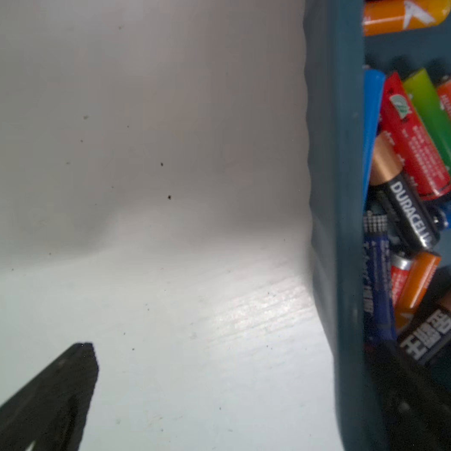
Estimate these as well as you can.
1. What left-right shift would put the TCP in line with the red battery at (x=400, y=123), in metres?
Right by 0.060 metres.
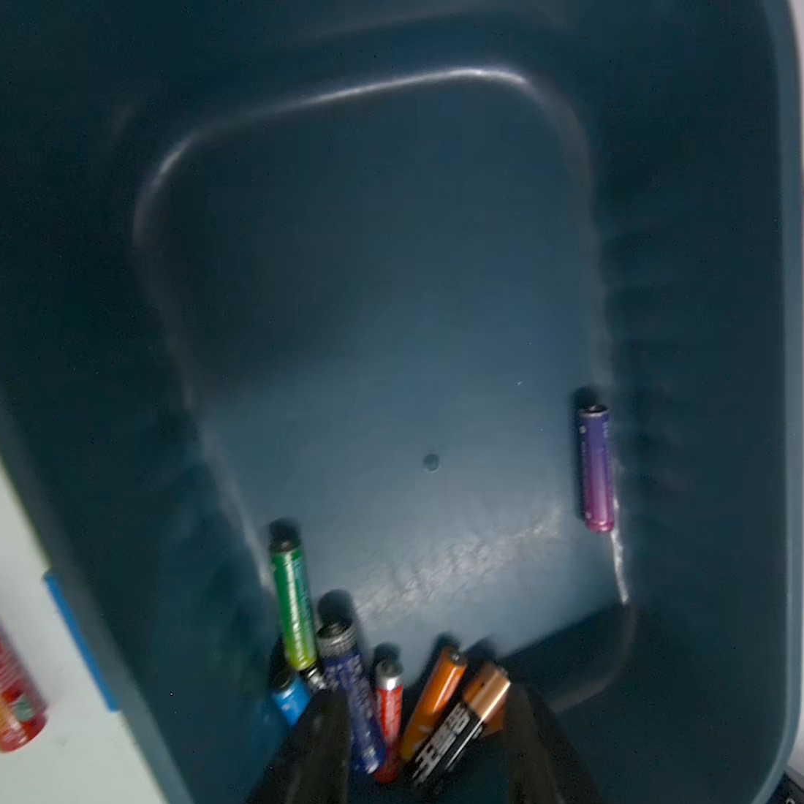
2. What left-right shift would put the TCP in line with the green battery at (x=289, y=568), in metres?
Left by 0.047 metres.
